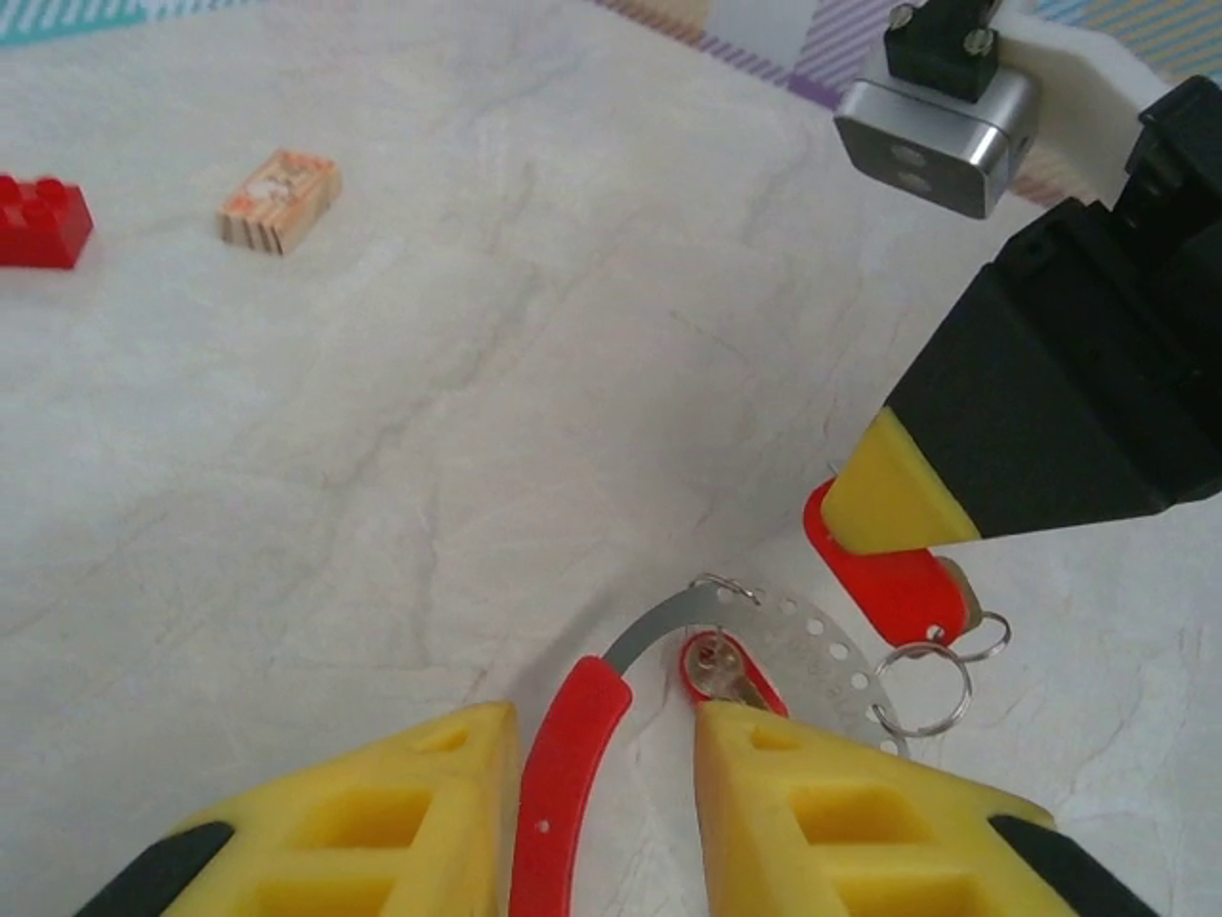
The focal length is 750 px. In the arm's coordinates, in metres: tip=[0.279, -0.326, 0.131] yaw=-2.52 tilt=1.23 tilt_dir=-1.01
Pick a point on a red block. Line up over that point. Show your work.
Red block: pixel (44, 214)
Where the gripper would land: below the image
Gap right in the image ≈ -0.199 m
Gap up in the image ≈ 0.221 m
Image right, in the arm's axes = (cos(yaw), sin(yaw)) = (cos(-2.52), sin(-2.52)) = (-0.813, -0.582)
Image up, in the arm's axes = (-sin(yaw), cos(yaw)) = (0.582, -0.813)
Move = gap right × image right + gap up × image up = -0.199 × (-0.813, -0.582) + 0.221 × (0.582, -0.813) = (0.290, -0.064) m
Target = tip + move = (0.279, -0.326) + (0.290, -0.064) = (0.569, -0.390) m
Distance to move = √(0.290² + (-0.064)²) = 0.297 m
Lined up to begin with (within 0.02 m)? 0.297 ≥ 0.02, so no
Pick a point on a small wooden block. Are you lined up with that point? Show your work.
Small wooden block: pixel (270, 214)
Where the gripper would land: below the image
Gap right in the image ≈ -0.127 m
Gap up in the image ≈ 0.254 m
Image right, in the arm's axes = (cos(yaw), sin(yaw)) = (cos(-2.52), sin(-2.52)) = (-0.813, -0.582)
Image up, in the arm's axes = (-sin(yaw), cos(yaw)) = (0.582, -0.813)
Move = gap right × image right + gap up × image up = -0.127 × (-0.813, -0.582) + 0.254 × (0.582, -0.813) = (0.251, -0.133) m
Target = tip + move = (0.279, -0.326) + (0.251, -0.133) = (0.530, -0.459) m
Distance to move = √(0.251² + (-0.133)²) = 0.284 m
Lined up (within 0.02 m)? 0.284 ≥ 0.02, so no
